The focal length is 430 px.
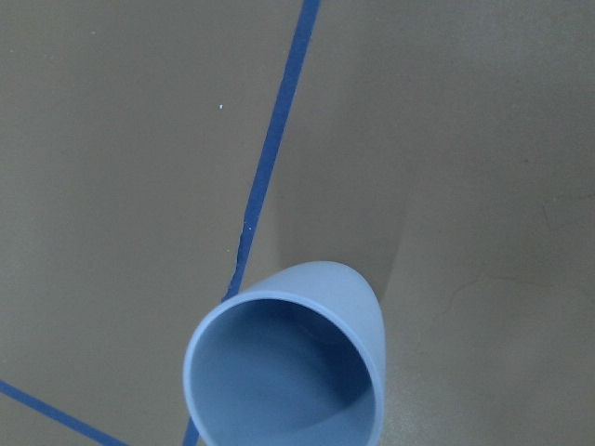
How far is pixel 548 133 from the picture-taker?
0.221m

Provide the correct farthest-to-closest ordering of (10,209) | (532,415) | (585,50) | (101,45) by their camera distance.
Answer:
(10,209)
(101,45)
(532,415)
(585,50)

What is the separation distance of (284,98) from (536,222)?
156mm

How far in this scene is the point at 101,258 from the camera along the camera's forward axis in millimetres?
305

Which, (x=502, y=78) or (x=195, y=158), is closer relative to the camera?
(x=502, y=78)

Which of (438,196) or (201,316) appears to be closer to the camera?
(438,196)

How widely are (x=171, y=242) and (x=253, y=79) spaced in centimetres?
11.9

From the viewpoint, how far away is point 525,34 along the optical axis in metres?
0.218

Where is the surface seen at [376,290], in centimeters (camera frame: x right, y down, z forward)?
(4.7, 4.1, 25.5)

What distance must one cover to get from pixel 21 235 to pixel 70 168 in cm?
6.9

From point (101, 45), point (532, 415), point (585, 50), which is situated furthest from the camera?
point (101, 45)

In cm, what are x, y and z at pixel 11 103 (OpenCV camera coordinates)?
(-20.5, -8.5, 30.6)

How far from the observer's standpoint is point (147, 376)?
1.012 ft

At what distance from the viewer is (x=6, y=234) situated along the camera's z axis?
1.061ft

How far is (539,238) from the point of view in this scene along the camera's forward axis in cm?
22.9

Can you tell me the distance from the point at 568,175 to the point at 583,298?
2.62 inches

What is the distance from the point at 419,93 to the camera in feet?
0.770

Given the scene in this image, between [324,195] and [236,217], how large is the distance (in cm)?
5.9

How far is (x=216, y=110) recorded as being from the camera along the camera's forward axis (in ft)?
0.875

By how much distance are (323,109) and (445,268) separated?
0.116 metres

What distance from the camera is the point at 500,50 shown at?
0.728 ft

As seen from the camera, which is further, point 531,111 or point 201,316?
point 201,316

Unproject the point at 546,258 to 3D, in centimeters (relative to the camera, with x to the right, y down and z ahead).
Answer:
(13.3, 2.0, 23.0)
